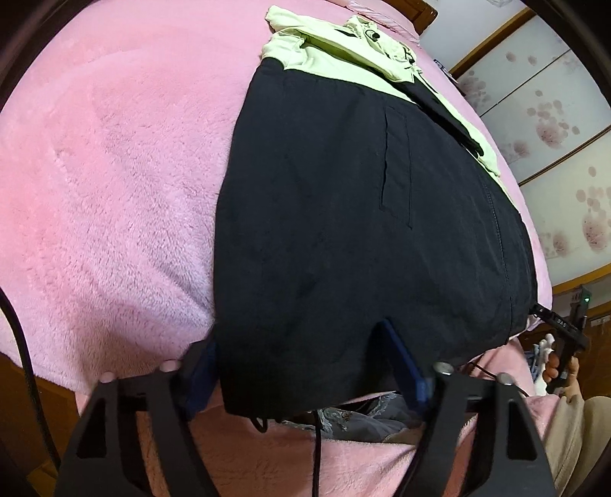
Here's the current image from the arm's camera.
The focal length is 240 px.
Which is farther away in this picture, the spot at pixel x=454, y=341 or the spot at pixel x=333, y=326? -> the spot at pixel x=454, y=341
Range to the spot at pixel x=284, y=275 (millimetres)? No need to be exact. -> 96 millimetres
What's the distance between the spot at pixel x=333, y=326 and the spot at pixel x=331, y=210 (millimetres)? No need to be exact. -> 55 millimetres
